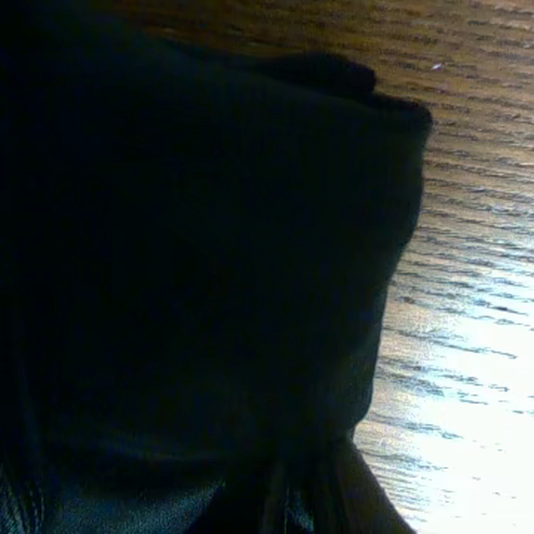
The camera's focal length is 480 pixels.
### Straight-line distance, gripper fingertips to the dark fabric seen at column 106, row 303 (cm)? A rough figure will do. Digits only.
5

